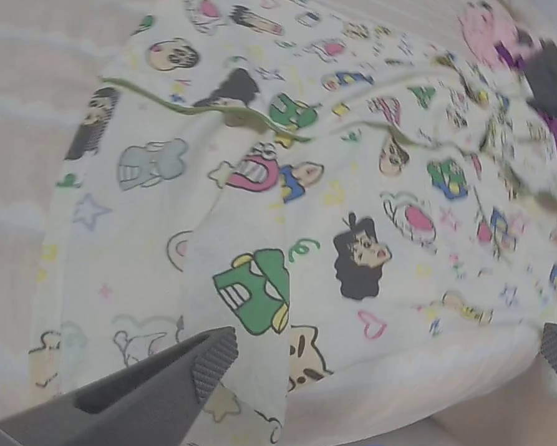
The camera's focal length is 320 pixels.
Given the point at <249, 287> and the point at <362, 206>, return the one farther from the camera. Answer in a sentence.
It would be the point at <362, 206>.

Is the separation between the point at <366, 386> and the camera under 5 in?
nope

which one closer to camera, the point at <474, 264> or the point at <117, 224>? Answer in a sentence.
The point at <117, 224> is the nearer one.

between the point at <453, 3> and the point at <155, 339> which is further from camera
Answer in a sentence.
That's the point at <453, 3>.

Let me check the distance from the point at <366, 386> to the point at <117, 224>. Tell me briefly.
6.9 in or so.

